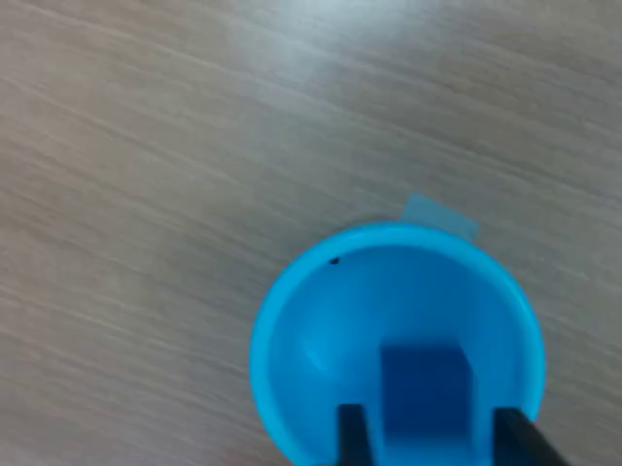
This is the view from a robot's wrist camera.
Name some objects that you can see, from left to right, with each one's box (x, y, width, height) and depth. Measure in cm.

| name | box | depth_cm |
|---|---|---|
| blue bowl | [250, 221, 295, 244] | 27.2 |
| dark blue block | [381, 345, 92, 95] | 24.3 |
| blue tape piece | [401, 193, 77, 50] | 26.7 |

